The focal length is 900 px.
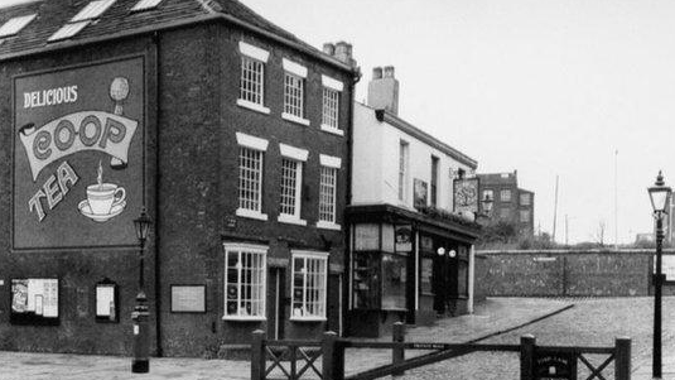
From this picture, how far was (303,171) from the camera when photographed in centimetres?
2619

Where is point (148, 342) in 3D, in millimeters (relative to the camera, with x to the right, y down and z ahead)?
(-3921, 3164, 18789)

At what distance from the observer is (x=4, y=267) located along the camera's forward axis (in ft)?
84.9

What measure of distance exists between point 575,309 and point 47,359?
68.2ft

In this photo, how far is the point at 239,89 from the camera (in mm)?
23496

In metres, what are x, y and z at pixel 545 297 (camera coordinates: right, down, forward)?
(10.57, 5.45, 45.61)

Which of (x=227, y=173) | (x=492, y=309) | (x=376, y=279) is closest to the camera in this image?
(x=227, y=173)

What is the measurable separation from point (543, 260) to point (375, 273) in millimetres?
20642

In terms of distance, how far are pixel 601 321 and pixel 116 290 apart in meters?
16.1

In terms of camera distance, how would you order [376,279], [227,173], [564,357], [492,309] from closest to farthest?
[564,357] → [227,173] → [376,279] → [492,309]

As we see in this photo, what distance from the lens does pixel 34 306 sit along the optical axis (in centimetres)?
2507

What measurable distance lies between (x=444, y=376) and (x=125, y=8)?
549 inches

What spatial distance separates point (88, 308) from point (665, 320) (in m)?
18.5

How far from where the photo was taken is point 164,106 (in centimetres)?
2337

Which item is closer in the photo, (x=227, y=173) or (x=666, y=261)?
(x=227, y=173)

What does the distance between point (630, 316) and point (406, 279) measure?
8444mm

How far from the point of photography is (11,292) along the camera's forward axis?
25.6m

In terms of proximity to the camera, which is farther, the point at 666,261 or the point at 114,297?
the point at 666,261

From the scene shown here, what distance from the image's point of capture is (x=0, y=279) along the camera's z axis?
85.0 ft

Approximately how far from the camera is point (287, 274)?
25.1 metres

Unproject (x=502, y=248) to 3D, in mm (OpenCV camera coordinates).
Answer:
(10917, 3834, 59375)

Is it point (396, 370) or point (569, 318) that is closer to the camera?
point (396, 370)

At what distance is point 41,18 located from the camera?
90.7ft
